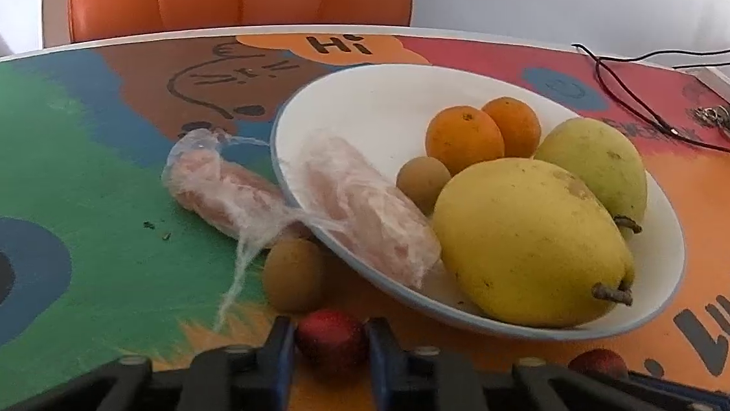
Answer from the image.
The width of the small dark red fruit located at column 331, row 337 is twenty-three millimetres.
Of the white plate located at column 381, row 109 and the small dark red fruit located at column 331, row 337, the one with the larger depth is the white plate.
